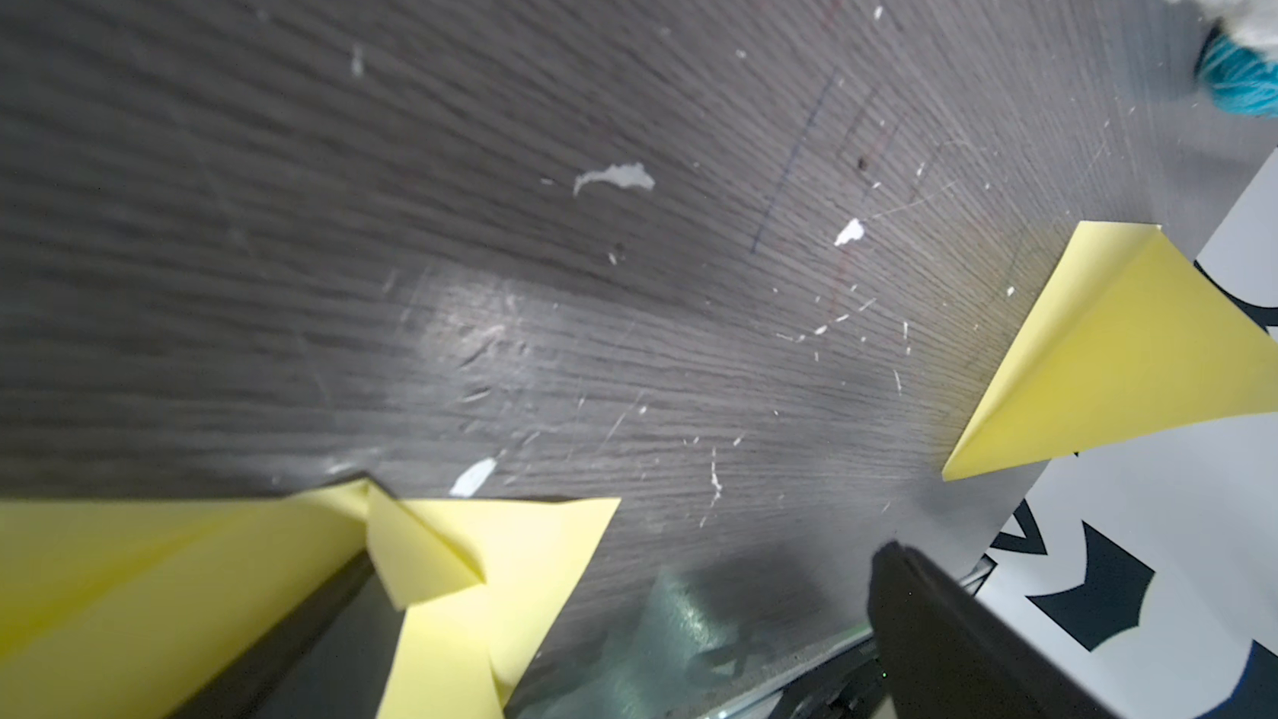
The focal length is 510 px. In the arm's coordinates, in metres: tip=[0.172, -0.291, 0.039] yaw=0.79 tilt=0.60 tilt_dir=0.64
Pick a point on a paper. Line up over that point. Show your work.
Paper: pixel (1134, 354)
Where the gripper would land: (560, 489)
Offset right in the picture ~ 0.302 m
Offset up in the picture ~ -0.069 m, after correcting for the viewing angle (in raw pixels, the point is above the landing spot)
Picture right, in the arm's axes = (cos(yaw), sin(yaw)) = (cos(0.79), sin(0.79)) = (0.704, 0.710)
Picture up, in the arm's axes = (-sin(yaw), cos(yaw)) = (-0.710, 0.704)
Move = offset right * picture right + offset up * picture up = 0.302 * (0.704, 0.710) + (-0.069) * (-0.710, 0.704) = (0.262, 0.166) m
Goal = tip + move = (0.172, -0.291) + (0.262, 0.166) = (0.434, -0.125) m
Distance to move = sqrt(0.262**2 + 0.166**2) = 0.310 m
Lined up before the move (within 0.02 m)? 0.310 >= 0.02, so no
